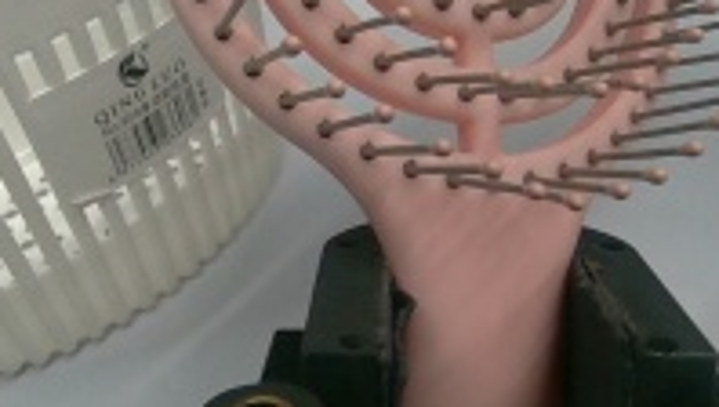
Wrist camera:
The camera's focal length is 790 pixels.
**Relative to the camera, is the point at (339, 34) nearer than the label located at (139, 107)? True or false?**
true

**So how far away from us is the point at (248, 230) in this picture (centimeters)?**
24.4 cm

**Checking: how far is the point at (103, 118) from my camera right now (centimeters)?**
17.9 cm

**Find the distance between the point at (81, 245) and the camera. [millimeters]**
191 mm

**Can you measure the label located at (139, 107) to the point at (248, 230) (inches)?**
2.7 in

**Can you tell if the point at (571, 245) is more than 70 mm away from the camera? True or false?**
true

